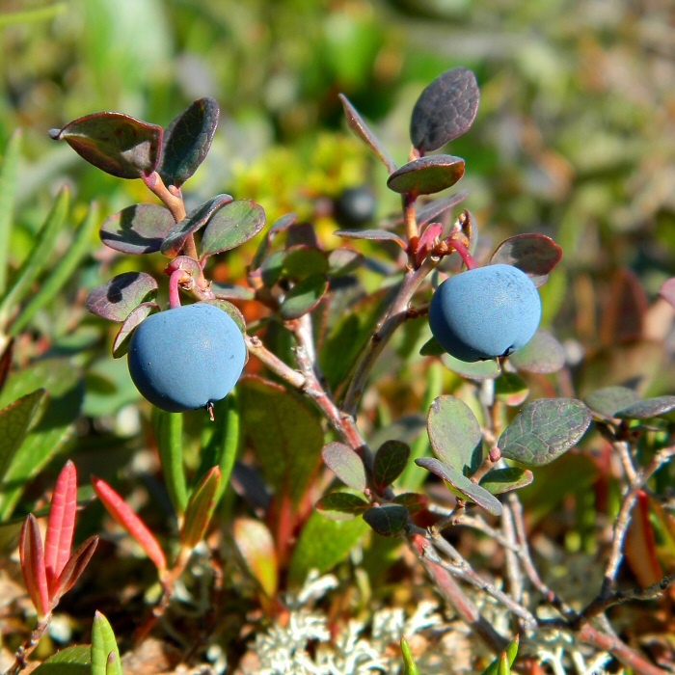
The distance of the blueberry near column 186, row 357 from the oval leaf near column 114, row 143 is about 19 millimeters.
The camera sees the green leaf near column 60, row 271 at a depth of 135 millimeters.
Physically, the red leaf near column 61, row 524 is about 12 millimeters in length.
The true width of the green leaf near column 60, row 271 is 2 millimeters.
